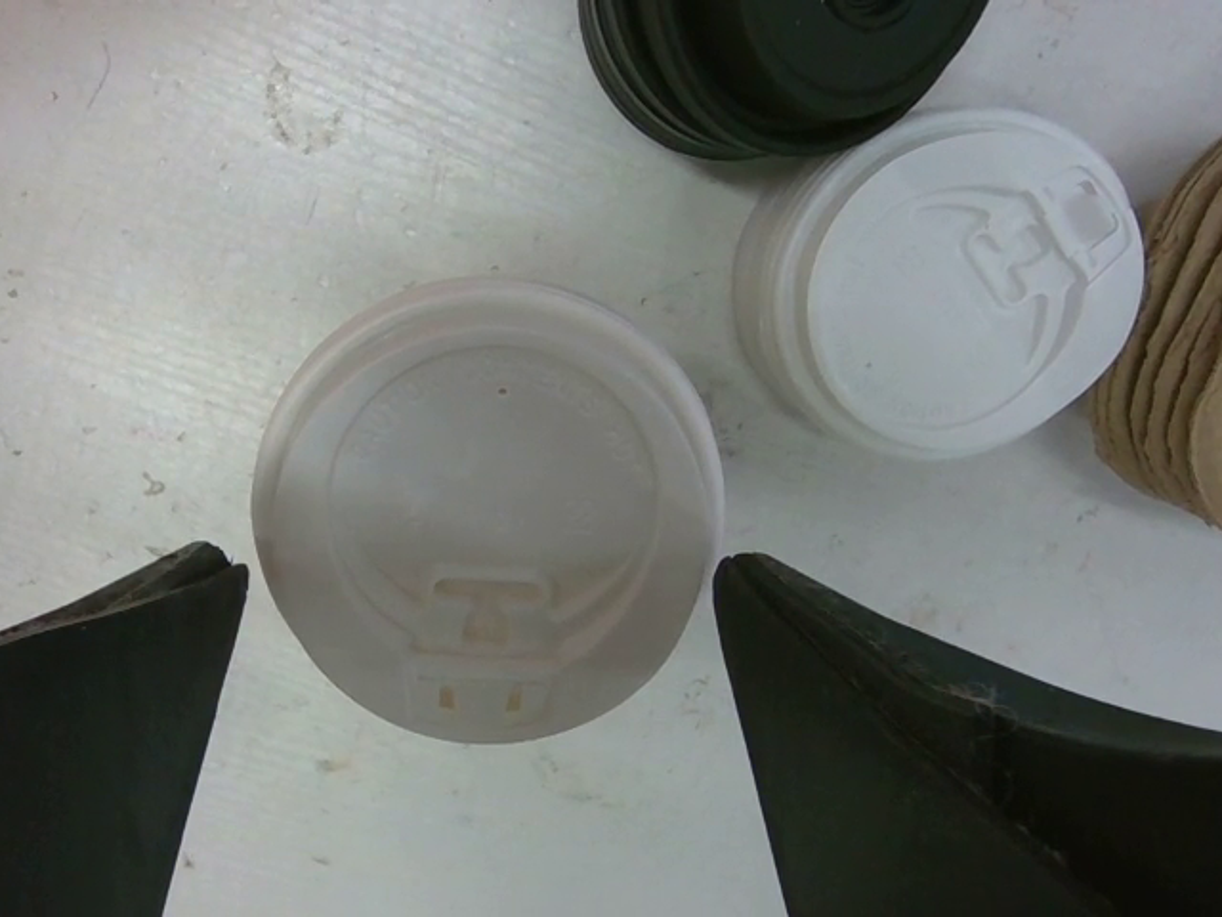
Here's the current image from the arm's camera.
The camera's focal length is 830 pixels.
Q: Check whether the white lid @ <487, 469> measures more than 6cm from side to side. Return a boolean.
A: True
